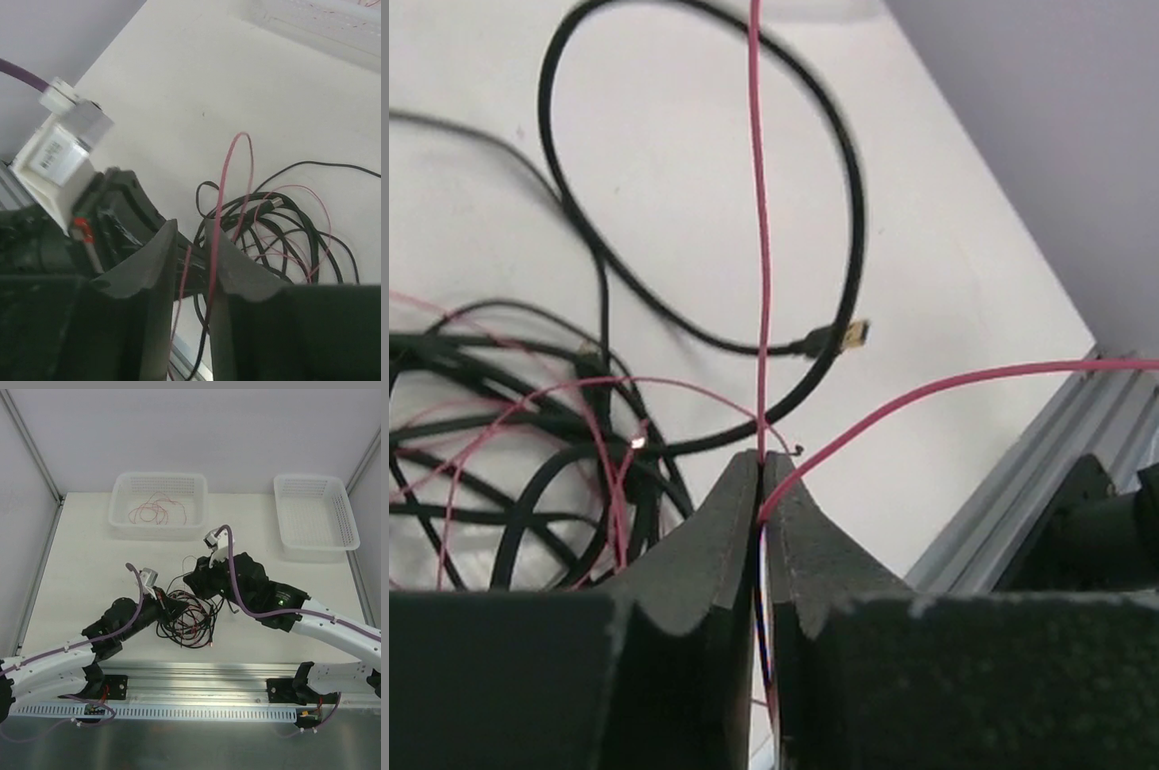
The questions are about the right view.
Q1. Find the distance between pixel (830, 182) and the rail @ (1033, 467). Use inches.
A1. about 10.1 inches

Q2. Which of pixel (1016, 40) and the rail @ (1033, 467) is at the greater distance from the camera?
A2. pixel (1016, 40)

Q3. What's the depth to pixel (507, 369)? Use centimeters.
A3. about 29.0 centimeters

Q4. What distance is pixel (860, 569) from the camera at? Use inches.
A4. about 3.3 inches

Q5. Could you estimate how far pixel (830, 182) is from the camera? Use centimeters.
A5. about 49.8 centimeters

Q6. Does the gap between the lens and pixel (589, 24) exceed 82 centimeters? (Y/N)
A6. N

